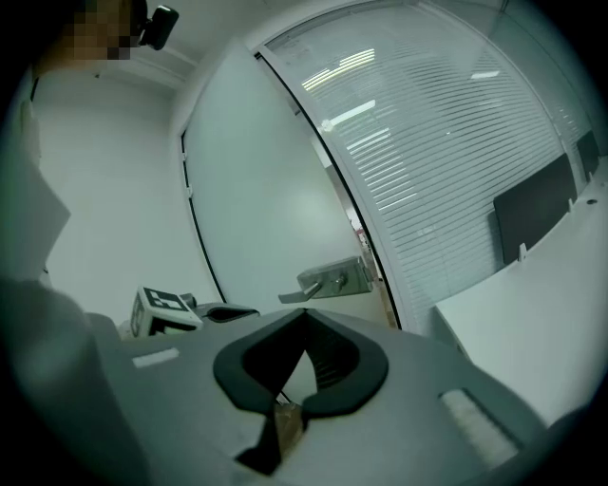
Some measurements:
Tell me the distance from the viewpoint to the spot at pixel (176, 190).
74.1 centimeters
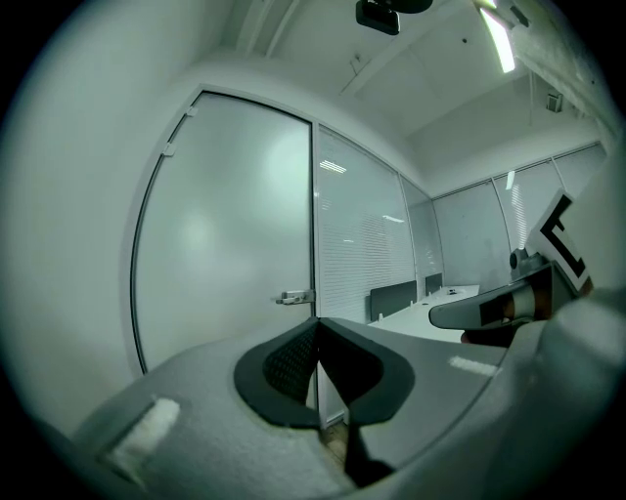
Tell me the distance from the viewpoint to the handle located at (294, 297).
69.3 centimeters
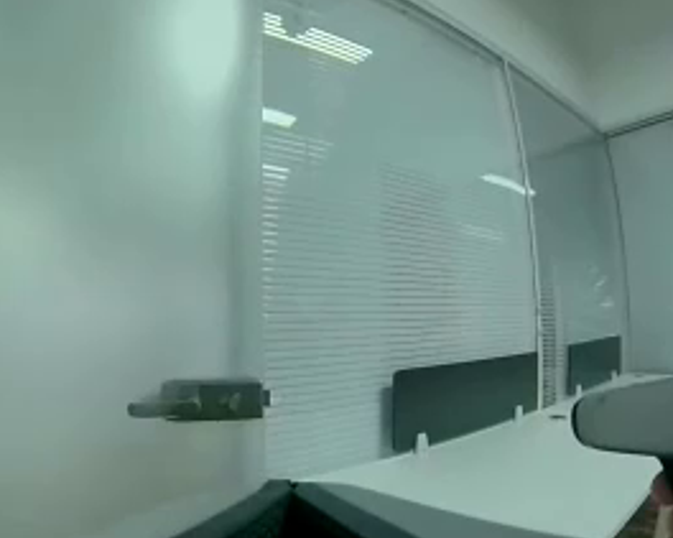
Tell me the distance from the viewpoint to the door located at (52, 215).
60.0 centimeters
